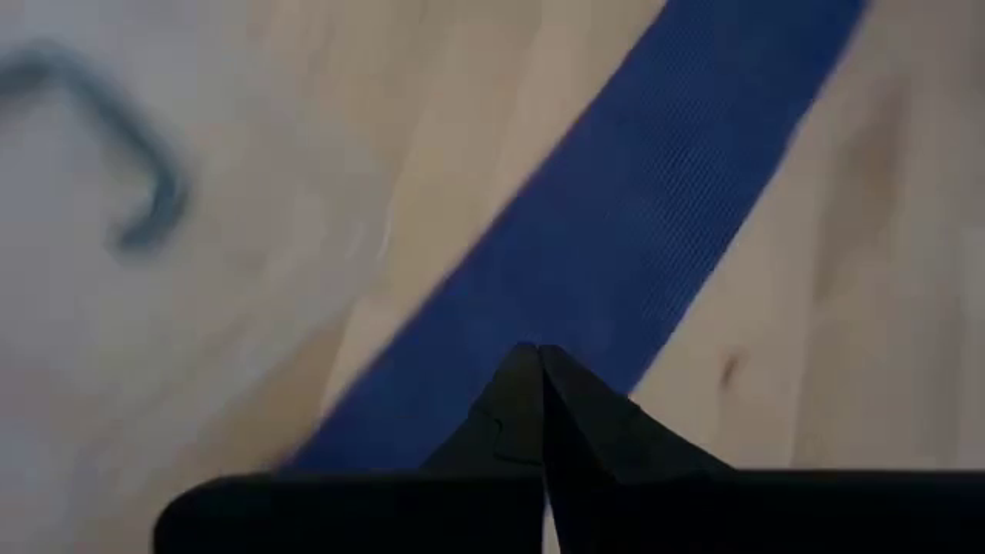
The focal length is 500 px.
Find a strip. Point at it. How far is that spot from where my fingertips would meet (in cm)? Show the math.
Where the fingertips would meet: pixel (542, 368), depth: about 11.0 cm
Strip: pixel (677, 231), depth: about 24.0 cm
Forward = object depth - fingertip depth = 24.0 - 11.0 = 13.0 cm
Right of the fingertips: about 7.8 cm
Down from the fingertips: about -4.3 cm
Distance = sqrt(forward^2 + right^2 + down^2) = sqrt(13.0^2 + 7.8^2 + (-4.3)^2) = 15.8 cm
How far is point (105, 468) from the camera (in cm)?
19.3
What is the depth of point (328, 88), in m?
0.23
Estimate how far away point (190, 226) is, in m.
0.21
